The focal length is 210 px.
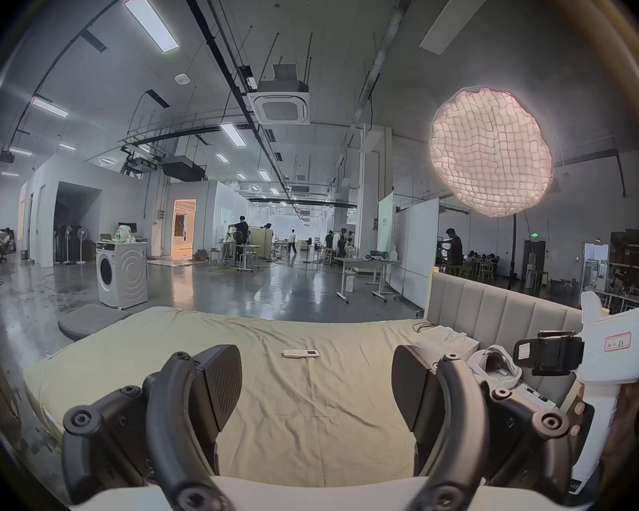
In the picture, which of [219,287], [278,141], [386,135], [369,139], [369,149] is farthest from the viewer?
[278,141]

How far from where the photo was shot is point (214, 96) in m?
4.041

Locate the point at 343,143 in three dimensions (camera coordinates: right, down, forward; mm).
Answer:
(900, -4241, 7008)

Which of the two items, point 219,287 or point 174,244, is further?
point 174,244

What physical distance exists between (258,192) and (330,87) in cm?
471.8

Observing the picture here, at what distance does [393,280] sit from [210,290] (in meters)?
3.869

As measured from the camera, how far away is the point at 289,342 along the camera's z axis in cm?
95.1

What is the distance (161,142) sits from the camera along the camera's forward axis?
5.140 metres

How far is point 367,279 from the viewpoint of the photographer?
5.629 meters

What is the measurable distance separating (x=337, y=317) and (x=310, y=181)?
257.20 inches

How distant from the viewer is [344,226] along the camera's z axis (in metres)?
7.379

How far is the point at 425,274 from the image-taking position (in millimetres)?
3021

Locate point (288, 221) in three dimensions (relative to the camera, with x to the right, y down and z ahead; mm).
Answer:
(-1130, -1252, 7440)

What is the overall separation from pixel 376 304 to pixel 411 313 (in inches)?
25.57

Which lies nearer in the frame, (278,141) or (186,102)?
(186,102)

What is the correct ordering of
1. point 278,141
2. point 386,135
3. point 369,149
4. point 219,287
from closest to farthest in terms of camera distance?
point 219,287 < point 369,149 < point 386,135 < point 278,141

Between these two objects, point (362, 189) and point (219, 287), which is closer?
point (219, 287)

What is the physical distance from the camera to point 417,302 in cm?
320.4

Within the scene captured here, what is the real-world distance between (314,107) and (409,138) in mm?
3547

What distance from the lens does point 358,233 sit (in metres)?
6.372

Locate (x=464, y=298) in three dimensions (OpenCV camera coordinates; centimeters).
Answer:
(81.1, 24.2, 95.0)

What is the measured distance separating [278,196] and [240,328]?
23.675 ft

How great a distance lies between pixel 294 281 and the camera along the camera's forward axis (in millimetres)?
4866
